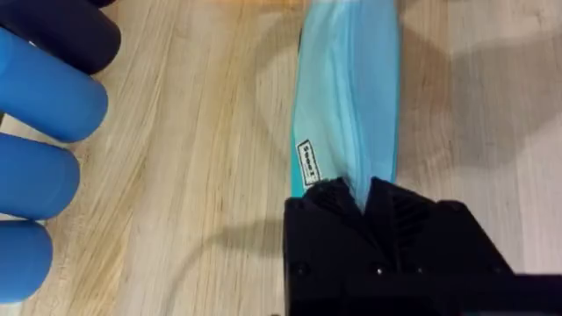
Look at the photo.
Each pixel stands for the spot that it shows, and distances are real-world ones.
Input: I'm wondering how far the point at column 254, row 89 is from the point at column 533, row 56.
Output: 24.5 cm
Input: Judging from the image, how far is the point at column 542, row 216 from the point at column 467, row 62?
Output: 13.8 cm
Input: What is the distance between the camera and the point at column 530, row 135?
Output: 25.7 cm
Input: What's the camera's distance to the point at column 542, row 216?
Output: 24.1 cm
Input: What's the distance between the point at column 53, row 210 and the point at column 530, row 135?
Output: 42.1 cm
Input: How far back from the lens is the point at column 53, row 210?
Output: 29.9 cm
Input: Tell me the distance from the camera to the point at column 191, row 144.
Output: 30.3 cm
